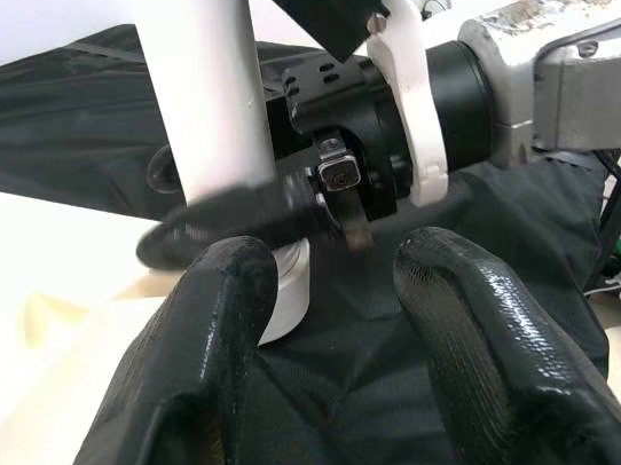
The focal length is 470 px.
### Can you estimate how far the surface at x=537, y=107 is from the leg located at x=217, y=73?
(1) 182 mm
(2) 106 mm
2

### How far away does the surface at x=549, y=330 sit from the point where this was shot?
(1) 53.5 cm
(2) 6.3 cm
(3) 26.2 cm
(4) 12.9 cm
2

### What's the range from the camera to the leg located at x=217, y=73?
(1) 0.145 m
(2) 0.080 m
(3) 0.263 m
1

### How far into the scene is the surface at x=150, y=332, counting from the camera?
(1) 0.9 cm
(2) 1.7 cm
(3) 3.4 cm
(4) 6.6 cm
4

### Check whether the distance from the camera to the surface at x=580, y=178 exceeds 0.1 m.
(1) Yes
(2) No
1

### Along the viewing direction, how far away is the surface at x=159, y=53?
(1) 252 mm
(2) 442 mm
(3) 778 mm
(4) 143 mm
4

